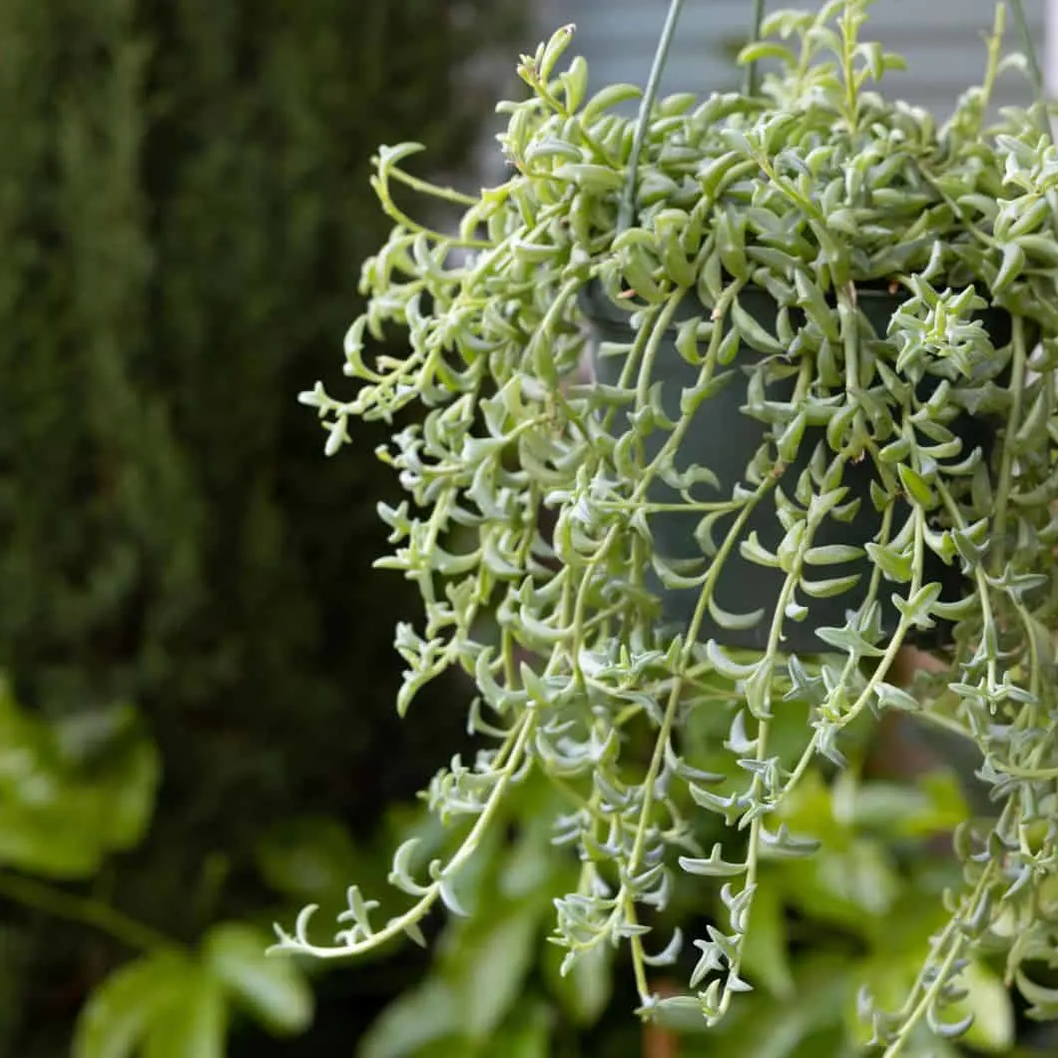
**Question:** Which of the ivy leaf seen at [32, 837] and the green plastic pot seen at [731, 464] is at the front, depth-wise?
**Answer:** That's the green plastic pot.

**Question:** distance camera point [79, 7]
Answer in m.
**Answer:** About 1.183 m.

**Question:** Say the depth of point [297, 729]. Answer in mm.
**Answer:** Looks like 1283 mm.

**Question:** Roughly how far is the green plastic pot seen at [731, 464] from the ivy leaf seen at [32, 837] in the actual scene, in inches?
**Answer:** About 22.1 in.

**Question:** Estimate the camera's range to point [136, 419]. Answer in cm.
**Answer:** The depth is 119.7 cm.

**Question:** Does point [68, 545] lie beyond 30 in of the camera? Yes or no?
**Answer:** Yes.

